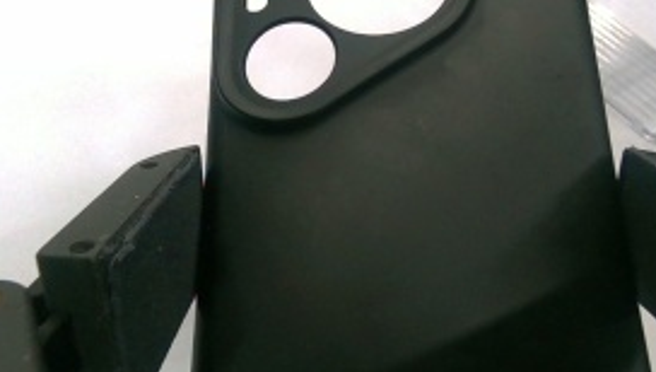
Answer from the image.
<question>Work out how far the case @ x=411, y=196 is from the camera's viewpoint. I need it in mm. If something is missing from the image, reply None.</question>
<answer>Around 87 mm</answer>
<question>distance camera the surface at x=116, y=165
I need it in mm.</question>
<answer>Around 182 mm</answer>
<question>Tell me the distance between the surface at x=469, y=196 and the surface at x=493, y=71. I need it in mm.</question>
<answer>Around 24 mm</answer>
